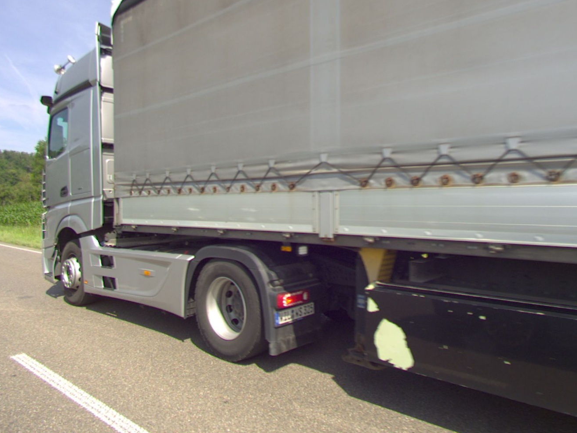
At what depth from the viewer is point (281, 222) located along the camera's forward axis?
350 cm

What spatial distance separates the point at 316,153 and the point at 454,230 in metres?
1.21

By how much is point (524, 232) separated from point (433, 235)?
1.91ft

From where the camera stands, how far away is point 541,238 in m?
2.37

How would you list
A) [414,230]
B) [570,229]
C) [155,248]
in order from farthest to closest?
[155,248]
[414,230]
[570,229]

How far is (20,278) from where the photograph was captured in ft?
31.3

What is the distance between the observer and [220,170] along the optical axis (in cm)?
600

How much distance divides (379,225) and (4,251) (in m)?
16.7

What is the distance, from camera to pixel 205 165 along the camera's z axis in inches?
224

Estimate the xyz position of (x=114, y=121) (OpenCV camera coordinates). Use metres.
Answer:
(-2.21, -1.17, 5.61)

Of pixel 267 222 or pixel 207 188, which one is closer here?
pixel 267 222

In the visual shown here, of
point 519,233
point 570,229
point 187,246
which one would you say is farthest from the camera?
point 187,246

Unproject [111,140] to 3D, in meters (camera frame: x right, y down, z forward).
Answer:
(-2.27, -0.95, 5.68)

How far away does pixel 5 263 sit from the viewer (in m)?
12.3

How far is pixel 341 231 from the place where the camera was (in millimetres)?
3307

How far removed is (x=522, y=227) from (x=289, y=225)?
167cm

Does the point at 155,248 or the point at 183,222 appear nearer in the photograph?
the point at 183,222

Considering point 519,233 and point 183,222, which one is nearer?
point 519,233

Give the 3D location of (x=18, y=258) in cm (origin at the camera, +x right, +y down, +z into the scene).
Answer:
(-802, 122, 1346)

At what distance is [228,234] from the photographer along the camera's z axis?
6.31m

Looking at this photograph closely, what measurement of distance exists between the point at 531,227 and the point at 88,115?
5.83 m

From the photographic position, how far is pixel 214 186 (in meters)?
5.79

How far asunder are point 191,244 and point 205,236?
8.9 inches
